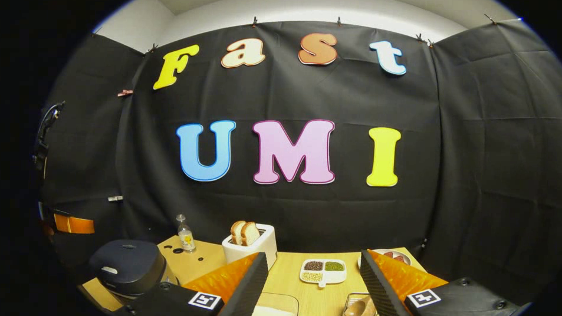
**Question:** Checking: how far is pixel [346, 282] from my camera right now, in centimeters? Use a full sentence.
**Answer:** Relative to the camera, pixel [346, 282] sits at a depth of 46.1 centimeters.

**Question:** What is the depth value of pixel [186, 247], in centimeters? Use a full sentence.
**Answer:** The distance between the lens and pixel [186, 247] is 66.2 centimeters.

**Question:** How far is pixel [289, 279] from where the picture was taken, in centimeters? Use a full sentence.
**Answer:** The estimated depth of pixel [289, 279] from the camera is 51.0 centimeters.

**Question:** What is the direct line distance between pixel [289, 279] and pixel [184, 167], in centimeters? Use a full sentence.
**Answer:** A straight line from pixel [289, 279] to pixel [184, 167] would be 72.5 centimeters long.

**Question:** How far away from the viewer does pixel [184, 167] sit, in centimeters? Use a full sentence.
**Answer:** In camera coordinates, pixel [184, 167] has a depth of 84.9 centimeters.

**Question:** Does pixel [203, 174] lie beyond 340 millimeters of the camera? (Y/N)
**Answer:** Y

